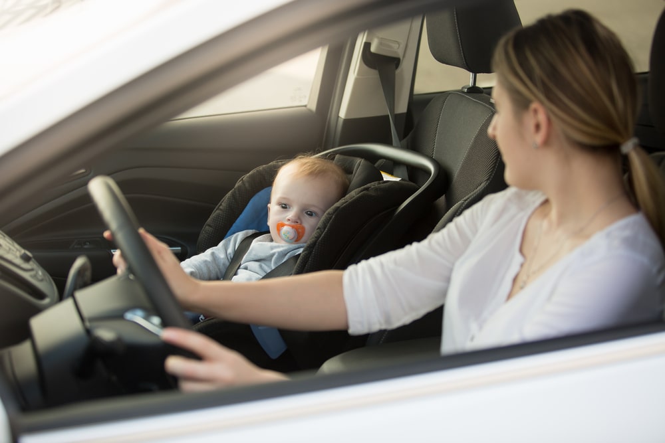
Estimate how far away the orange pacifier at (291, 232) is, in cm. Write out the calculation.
Opposite edges: (276, 230), (305, 230)
True size ≈ 8.2 cm
Apparent size = 305 − 276 = 29 px
Focal length ≈ 660 px
Distance = focal length × true size ÷ apparent size = 660 × 8.2 ÷ 29 = 186.6 cm
